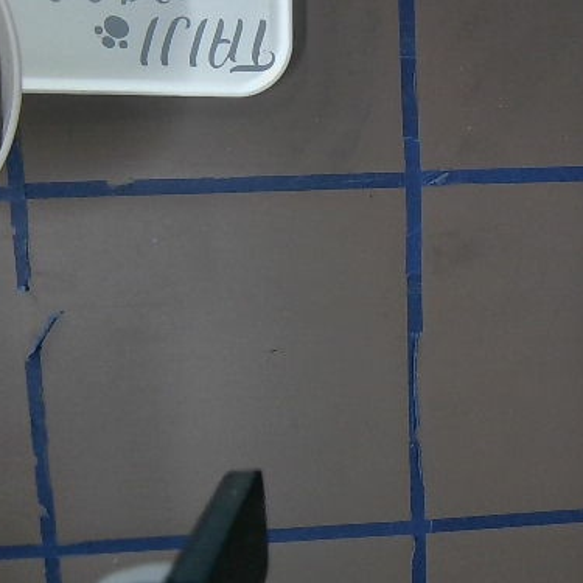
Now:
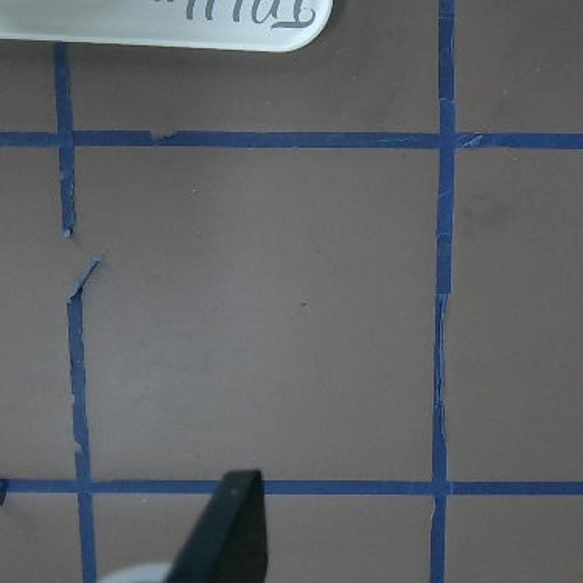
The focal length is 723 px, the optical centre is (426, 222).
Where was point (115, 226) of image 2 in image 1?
[74, 280]
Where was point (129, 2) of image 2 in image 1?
[80, 50]
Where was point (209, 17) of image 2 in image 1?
[164, 63]
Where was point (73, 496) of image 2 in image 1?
[39, 561]
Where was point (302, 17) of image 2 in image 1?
[261, 61]
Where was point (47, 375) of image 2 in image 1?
[6, 438]
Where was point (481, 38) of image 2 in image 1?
[443, 76]
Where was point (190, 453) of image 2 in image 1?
[161, 508]
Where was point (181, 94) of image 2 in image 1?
[138, 142]
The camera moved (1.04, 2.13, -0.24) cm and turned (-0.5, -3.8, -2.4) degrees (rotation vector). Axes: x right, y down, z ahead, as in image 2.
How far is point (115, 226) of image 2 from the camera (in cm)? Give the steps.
Match in image 1: (74, 280)
Lens distortion: small
Corrected for the turn = (74, 280) rotated by (0.5, 3.8, 2.4) degrees = (130, 259)
Disparity in y = 259 - 226 = 33 px
Pixels from centre = 259 - 222 = 37 px
Depth = (focal length * move down - pixels from centre * move ahead) / disparity = (723 * 2.13 - 37 * (-0.24)) / 33 = (1539.99 - (-8.88)) / 33 = 1548.87 / 33 = 46.9 cm
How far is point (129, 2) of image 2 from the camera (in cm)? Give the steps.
Match in image 1: (80, 50)
Lens distortion: small
Corrected for the turn = (80, 50) rotated by (0.5, 3.8, 2.4) degrees = (144, 35)
Disparity in y = 35 - 2 = 33 px
Pixels from centre = 35 - 222 = -187 px
Depth = (focal length * move down - pixels from centre * move ahead) / disparity = (723 * 2.13 - (-187) * (-0.24)) / 33 = (1539.99 - 44.88) / 33 = 1495.11 / 33 = 45.3 cm
